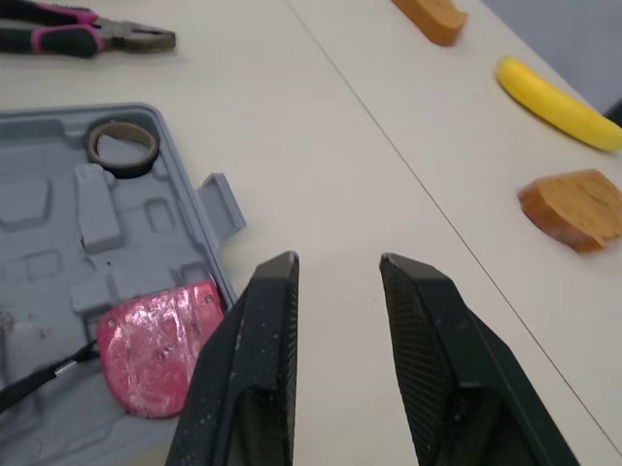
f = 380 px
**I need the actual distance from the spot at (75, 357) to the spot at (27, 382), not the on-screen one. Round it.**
2cm.

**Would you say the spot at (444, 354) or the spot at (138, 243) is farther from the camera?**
The spot at (138, 243).

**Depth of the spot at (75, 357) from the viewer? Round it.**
17cm.

